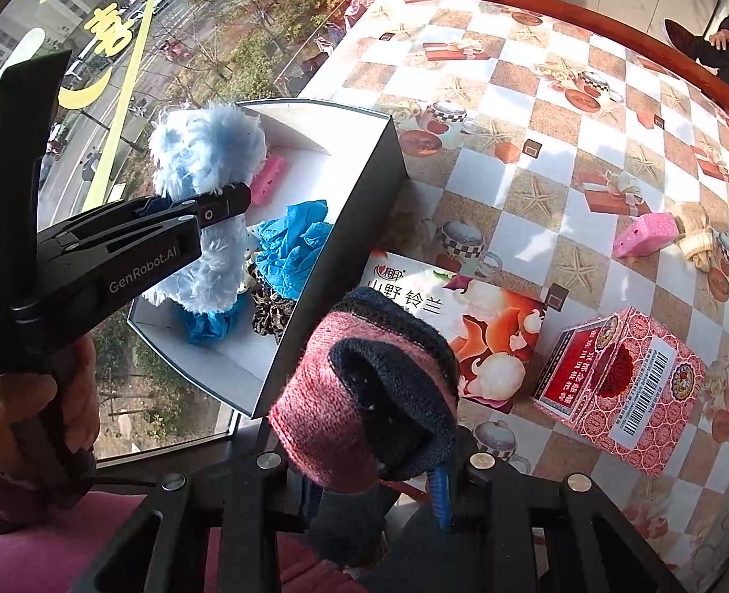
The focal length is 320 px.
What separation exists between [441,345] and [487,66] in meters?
0.450

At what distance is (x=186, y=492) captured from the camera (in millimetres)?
60

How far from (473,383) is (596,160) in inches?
12.03

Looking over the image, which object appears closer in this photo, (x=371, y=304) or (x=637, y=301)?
(x=371, y=304)

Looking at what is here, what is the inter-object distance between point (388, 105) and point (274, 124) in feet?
0.488

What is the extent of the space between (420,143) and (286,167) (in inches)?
6.74

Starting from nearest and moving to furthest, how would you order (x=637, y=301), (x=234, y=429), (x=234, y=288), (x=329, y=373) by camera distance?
1. (x=329, y=373)
2. (x=234, y=288)
3. (x=637, y=301)
4. (x=234, y=429)

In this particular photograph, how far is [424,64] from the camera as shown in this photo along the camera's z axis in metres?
0.373

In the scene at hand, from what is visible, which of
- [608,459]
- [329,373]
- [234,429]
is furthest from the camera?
[234,429]

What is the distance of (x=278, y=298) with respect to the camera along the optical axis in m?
0.305

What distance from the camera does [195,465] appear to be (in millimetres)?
553

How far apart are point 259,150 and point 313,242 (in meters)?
0.107

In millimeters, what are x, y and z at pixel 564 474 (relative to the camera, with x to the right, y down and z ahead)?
(195, 172, 238)

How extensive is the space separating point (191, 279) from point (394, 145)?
0.214 meters

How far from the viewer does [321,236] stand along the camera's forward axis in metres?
0.257

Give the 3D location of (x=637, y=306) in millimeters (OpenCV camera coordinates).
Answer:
(284, 5, 249)

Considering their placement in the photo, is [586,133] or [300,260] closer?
[300,260]

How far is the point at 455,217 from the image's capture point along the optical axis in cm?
32.1

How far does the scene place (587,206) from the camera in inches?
11.16

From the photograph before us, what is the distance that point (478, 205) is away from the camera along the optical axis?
12.48 inches

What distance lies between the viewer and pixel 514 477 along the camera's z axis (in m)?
0.066

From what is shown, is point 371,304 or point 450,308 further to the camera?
point 450,308

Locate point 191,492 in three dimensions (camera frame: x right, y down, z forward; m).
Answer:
(-0.045, 0.049, 0.062)
